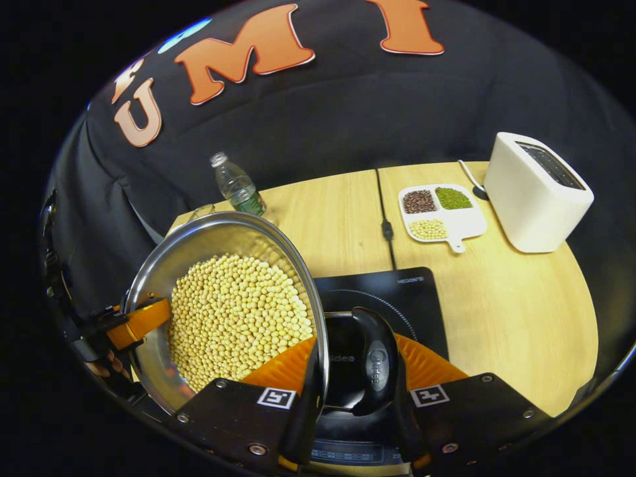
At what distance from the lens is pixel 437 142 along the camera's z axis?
0.493 meters

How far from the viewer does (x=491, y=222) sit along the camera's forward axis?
1.019 feet

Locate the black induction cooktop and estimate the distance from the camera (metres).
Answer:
[411,297], 0.238 metres

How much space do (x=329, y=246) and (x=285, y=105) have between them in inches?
17.08

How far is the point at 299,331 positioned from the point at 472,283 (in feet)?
0.890

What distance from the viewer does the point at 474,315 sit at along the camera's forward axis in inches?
8.82

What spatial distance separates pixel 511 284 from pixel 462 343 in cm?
13.8

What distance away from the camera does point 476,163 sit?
445 mm

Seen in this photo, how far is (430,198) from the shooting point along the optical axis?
0.390m

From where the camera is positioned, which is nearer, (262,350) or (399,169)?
(262,350)

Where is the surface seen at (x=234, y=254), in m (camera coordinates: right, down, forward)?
(-0.095, 0.019, 0.227)

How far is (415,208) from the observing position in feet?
1.273

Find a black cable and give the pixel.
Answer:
[385,224]

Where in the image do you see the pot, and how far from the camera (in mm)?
[203, 242], 223 mm

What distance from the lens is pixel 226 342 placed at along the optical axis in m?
0.172

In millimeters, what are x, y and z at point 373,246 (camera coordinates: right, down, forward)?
(102, 16, 378)

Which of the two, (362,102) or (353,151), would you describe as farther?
(353,151)

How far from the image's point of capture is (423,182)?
45.3 cm

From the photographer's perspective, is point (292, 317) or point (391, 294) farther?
point (391, 294)

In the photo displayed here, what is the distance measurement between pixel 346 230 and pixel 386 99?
40.6 centimetres

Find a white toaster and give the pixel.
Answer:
(537, 192)
